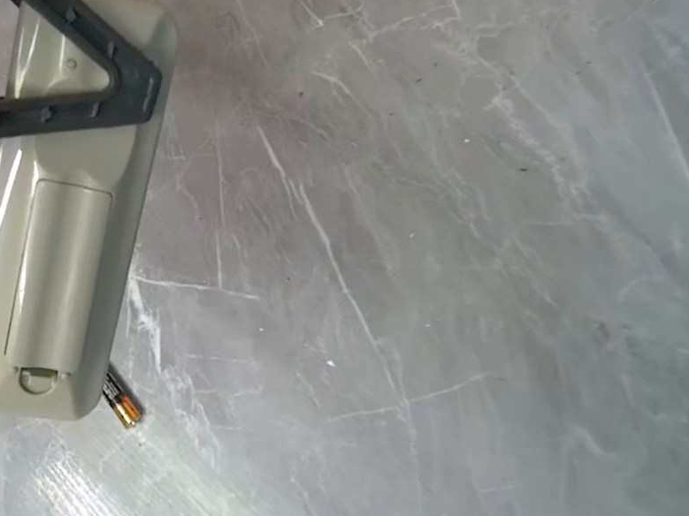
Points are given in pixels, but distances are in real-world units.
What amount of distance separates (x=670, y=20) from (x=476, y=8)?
0.081 meters

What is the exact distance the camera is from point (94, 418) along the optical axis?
299mm

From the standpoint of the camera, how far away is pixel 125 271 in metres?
0.182

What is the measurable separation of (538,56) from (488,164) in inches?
2.26

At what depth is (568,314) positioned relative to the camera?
30.8 centimetres

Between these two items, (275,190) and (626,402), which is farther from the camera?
(275,190)

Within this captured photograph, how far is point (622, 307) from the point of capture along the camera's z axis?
1.010 feet

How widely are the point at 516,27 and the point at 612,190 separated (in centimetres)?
8.8

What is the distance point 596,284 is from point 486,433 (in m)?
0.077

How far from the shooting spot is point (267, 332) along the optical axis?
30.8 centimetres

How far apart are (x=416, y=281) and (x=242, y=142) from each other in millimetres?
113

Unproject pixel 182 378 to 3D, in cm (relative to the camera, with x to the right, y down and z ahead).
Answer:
(-8.4, 5.9, 30.3)

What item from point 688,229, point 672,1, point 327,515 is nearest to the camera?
point 327,515

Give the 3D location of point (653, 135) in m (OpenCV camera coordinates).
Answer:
(0.128, -0.053, 0.325)

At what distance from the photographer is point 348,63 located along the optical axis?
1.116 ft

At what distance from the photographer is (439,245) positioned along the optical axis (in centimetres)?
31.6

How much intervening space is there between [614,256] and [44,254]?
0.248m

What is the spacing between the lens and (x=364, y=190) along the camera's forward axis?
323mm

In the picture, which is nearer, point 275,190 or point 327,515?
point 327,515

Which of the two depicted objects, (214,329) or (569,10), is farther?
(569,10)

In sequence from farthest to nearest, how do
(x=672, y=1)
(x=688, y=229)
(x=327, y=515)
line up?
(x=672, y=1) > (x=688, y=229) > (x=327, y=515)

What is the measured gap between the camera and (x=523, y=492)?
29.1cm

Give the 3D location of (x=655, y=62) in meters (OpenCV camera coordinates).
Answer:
(0.133, -0.086, 0.333)
